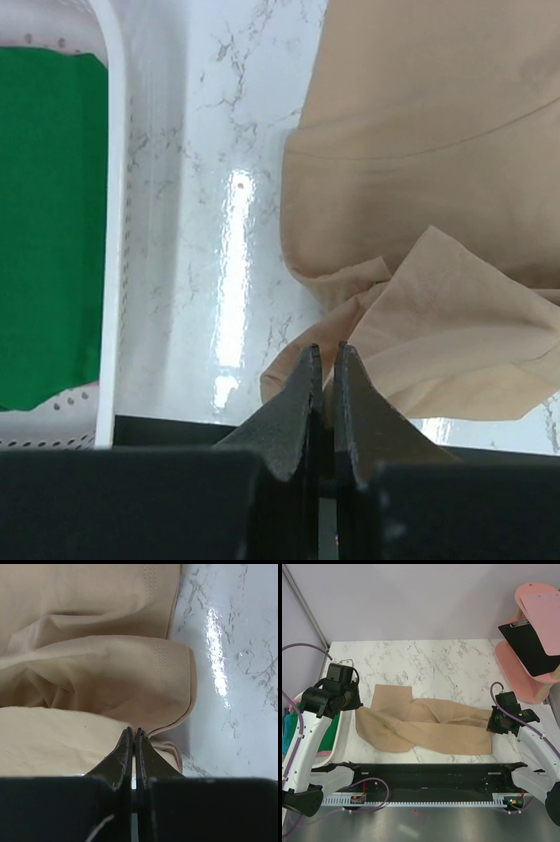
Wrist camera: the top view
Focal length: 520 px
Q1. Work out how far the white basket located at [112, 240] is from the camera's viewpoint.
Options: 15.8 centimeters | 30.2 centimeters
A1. 30.2 centimeters

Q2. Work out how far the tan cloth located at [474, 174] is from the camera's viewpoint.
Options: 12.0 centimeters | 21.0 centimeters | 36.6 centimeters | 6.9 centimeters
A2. 36.6 centimeters

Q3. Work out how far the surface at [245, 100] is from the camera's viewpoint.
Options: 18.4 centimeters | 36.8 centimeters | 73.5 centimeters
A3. 36.8 centimeters

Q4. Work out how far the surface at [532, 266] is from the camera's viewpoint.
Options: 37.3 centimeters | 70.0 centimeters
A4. 37.3 centimeters

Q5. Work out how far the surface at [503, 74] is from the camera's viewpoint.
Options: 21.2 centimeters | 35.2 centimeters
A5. 35.2 centimeters

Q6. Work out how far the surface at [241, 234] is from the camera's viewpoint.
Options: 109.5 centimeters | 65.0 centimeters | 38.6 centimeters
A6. 38.6 centimeters

